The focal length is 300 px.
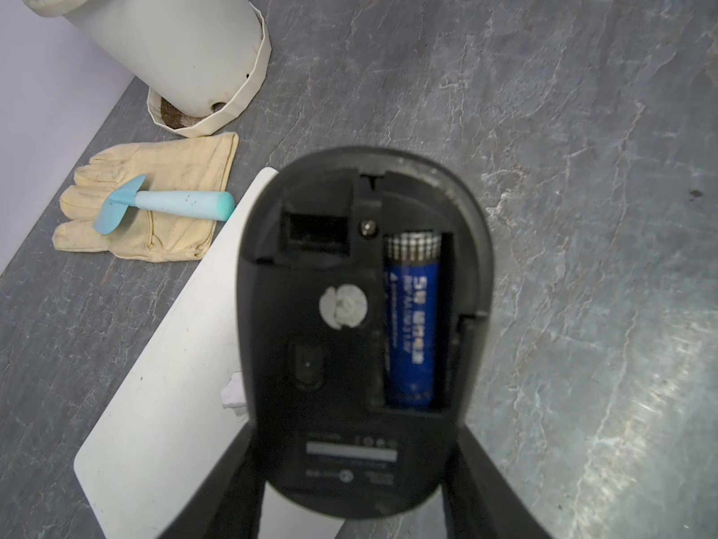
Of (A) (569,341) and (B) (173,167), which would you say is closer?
(A) (569,341)

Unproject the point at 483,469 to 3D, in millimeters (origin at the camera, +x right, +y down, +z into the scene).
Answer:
(27, 41, 68)

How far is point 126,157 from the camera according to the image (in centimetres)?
34.7

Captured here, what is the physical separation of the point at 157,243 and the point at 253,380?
29.5 centimetres

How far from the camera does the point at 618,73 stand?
0.214 meters

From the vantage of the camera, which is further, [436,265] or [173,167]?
[173,167]

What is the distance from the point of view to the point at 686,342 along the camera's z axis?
0.554 feet

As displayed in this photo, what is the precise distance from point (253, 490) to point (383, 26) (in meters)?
0.349

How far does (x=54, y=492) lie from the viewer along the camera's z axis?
272 millimetres

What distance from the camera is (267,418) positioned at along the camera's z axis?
0.073m

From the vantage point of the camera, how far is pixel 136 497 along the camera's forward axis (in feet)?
0.765

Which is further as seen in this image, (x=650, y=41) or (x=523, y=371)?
(x=650, y=41)

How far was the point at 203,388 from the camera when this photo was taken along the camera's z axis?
23.9 centimetres

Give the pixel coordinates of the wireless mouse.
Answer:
[353,303]

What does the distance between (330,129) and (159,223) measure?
20.1 centimetres

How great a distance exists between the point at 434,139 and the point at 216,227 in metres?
0.212

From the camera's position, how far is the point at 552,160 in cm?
21.3

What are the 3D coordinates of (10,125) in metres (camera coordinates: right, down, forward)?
(-0.441, -0.170, 0.358)
